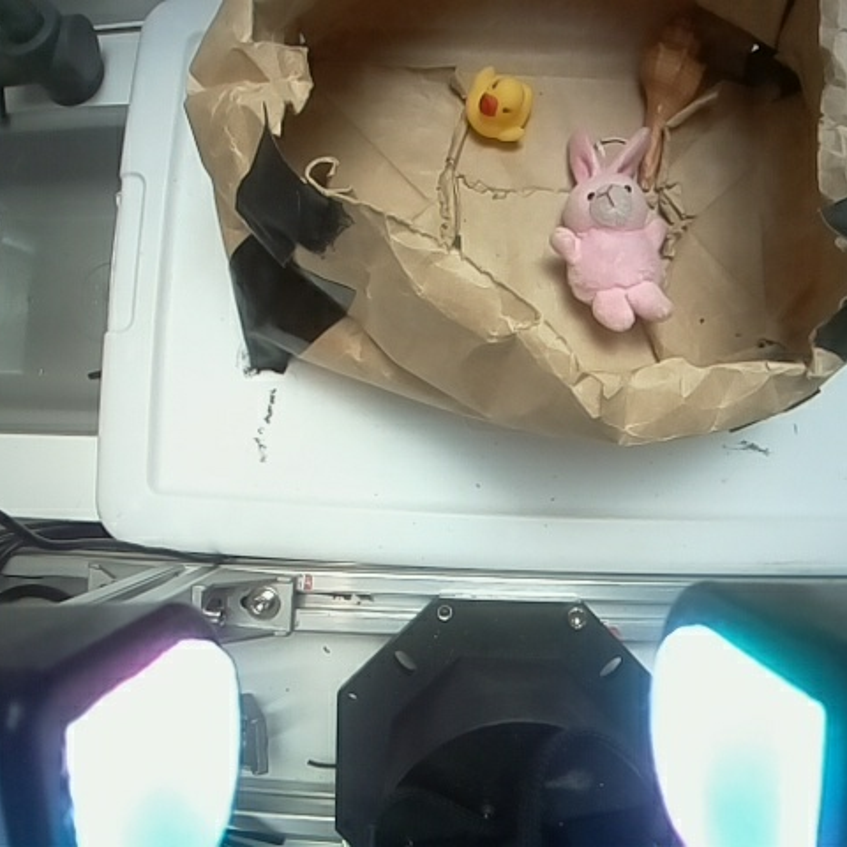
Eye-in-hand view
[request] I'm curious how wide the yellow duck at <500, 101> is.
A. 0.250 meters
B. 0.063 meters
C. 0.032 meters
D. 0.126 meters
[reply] C.
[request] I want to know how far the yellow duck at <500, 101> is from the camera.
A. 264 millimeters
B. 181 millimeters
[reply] A.
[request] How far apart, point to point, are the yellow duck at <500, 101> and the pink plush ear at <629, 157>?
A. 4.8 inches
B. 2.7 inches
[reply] B.
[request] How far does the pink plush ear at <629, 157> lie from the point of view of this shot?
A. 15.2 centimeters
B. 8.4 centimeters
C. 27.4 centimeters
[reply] C.
